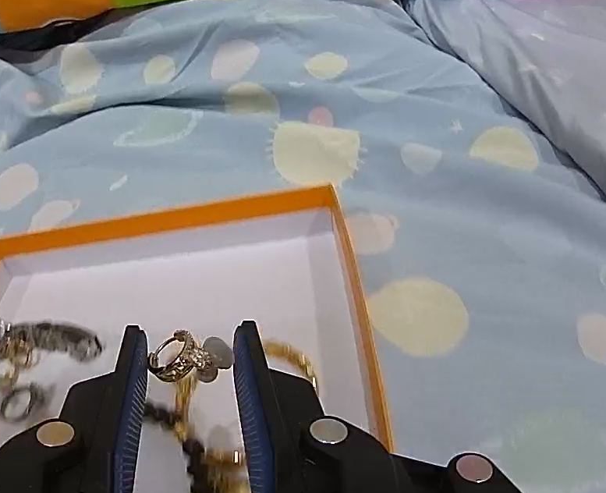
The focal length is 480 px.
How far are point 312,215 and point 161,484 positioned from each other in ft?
0.497

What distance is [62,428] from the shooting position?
0.073m

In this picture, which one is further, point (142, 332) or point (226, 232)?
point (226, 232)

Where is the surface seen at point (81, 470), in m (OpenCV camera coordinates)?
(-0.035, 0.038, 0.068)

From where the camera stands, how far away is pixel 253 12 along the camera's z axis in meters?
0.399

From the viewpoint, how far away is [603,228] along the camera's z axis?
9.05 inches

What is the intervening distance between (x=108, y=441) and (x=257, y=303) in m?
0.155

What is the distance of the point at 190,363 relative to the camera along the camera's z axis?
0.202 m

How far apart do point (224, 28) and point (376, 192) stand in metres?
0.225

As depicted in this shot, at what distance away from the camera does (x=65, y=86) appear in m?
0.428

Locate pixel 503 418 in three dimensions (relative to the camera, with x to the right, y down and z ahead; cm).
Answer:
(8.1, 6.6, 16.9)

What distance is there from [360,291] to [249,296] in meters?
0.066

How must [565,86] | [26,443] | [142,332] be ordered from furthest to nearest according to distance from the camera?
[565,86] > [142,332] > [26,443]

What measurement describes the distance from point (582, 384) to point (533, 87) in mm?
226

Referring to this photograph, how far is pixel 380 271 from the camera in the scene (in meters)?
0.239

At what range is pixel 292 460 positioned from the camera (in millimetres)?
78

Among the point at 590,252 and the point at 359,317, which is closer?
the point at 359,317

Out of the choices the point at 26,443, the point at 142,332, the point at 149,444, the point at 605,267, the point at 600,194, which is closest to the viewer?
the point at 26,443

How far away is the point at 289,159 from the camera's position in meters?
0.315

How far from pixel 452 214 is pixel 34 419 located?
9.34 inches

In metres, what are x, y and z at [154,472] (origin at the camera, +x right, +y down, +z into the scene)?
(-0.053, 0.088, 0.166)

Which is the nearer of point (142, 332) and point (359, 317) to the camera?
point (142, 332)

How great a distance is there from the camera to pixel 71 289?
0.812ft
